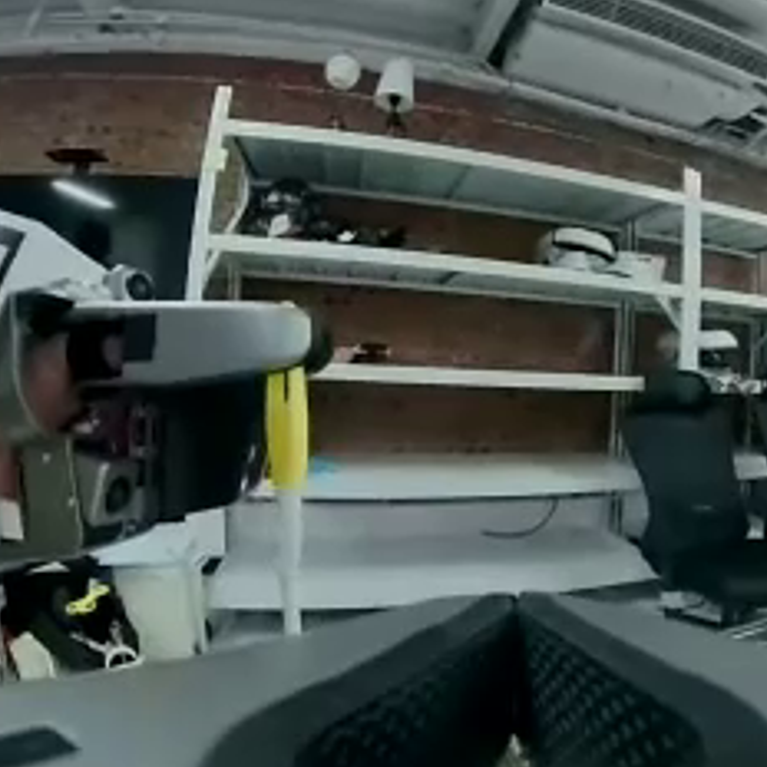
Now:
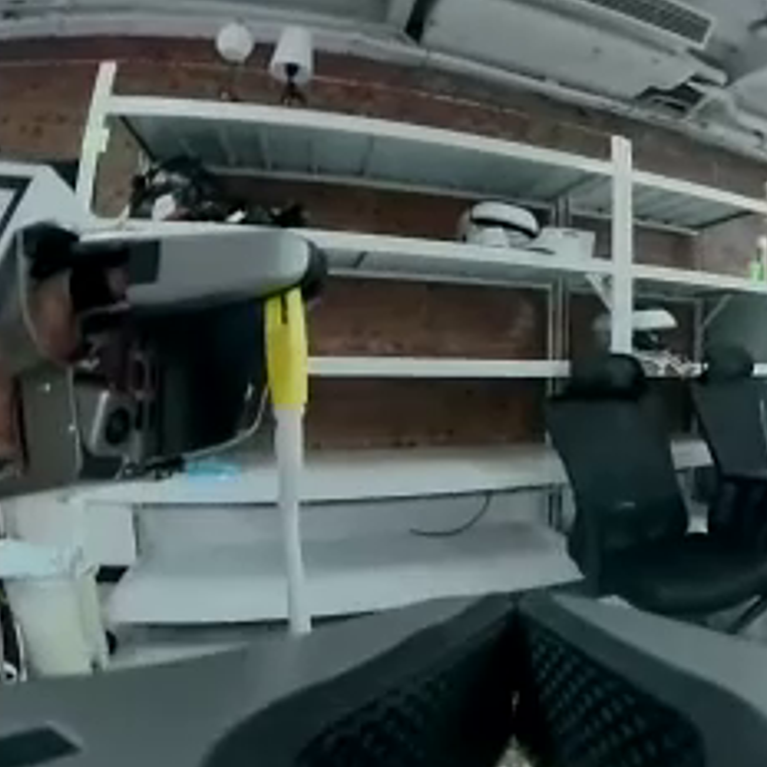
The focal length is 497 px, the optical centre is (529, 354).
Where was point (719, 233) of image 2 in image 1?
out of view
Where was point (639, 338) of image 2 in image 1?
[704, 357]
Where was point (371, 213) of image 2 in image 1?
[459, 234]
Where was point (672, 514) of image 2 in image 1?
[734, 520]
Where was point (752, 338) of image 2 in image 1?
out of view
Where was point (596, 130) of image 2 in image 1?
[661, 156]
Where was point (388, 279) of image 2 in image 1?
[471, 295]
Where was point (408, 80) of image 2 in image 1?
[489, 107]
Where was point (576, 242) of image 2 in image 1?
[649, 266]
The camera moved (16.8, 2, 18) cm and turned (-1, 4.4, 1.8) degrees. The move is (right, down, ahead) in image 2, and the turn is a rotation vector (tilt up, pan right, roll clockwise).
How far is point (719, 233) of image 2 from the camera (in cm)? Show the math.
Match in image 1: out of view, so can't triangulate
Depth by eye ~ 313.8 cm
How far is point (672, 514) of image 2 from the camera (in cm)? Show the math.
Match in image 1: (734, 520)
Lens distortion: too large to triangulate
Depth by eye ~ 171.4 cm
